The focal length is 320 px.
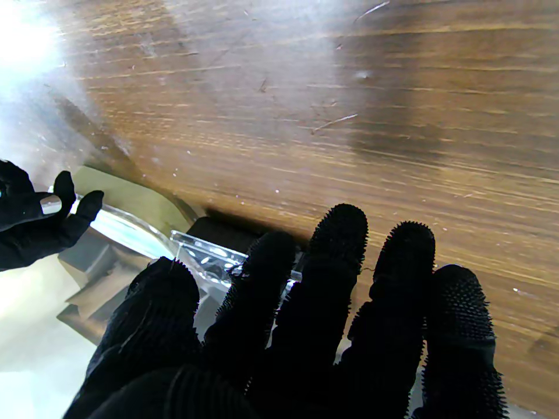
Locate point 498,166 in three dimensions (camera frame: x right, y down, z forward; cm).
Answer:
(8.3, -1.6, 12.5)

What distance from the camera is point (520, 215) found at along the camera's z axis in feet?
0.458

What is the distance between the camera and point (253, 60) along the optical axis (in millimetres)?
135

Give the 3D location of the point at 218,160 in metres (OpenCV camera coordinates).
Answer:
(-0.043, -0.034, 0.222)

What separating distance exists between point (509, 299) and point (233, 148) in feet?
0.638

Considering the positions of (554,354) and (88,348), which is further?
(88,348)

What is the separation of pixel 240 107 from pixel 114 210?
23.0cm

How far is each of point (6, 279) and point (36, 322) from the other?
0.692ft

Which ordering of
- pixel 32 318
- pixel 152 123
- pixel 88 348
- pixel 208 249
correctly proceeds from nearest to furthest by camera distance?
pixel 152 123 < pixel 208 249 < pixel 88 348 < pixel 32 318

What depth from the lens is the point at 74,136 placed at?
1.040ft

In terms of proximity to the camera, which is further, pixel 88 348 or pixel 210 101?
pixel 88 348

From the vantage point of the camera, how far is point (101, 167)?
0.362m

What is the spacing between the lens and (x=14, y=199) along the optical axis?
23.1cm

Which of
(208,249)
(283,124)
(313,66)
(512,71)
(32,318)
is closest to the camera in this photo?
(512,71)

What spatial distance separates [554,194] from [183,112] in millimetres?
183

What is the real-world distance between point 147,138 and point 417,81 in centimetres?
19.9

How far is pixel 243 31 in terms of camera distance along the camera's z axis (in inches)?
4.96

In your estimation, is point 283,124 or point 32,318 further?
point 32,318

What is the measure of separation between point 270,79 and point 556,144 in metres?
0.106

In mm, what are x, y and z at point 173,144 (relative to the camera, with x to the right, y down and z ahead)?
(-77, -47, 230)

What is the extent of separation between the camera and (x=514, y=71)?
9.6 cm

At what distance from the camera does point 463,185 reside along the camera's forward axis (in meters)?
0.140

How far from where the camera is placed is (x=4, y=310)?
758 millimetres
